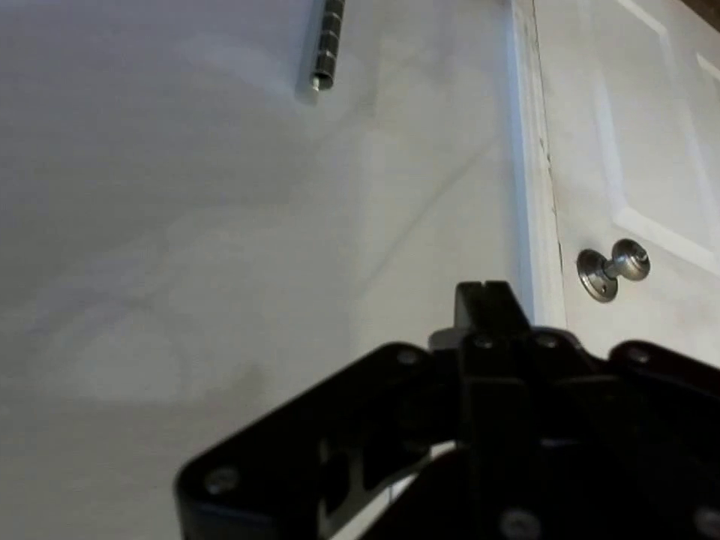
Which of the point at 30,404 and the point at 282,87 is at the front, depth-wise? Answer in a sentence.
The point at 30,404 is in front.
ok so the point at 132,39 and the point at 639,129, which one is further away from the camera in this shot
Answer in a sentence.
I'd go with the point at 639,129.
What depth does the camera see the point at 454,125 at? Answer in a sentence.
Its depth is about 0.589 meters.
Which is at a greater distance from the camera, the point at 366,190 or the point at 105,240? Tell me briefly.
the point at 366,190
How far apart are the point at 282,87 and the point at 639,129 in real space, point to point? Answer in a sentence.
It's about 0.600 meters.
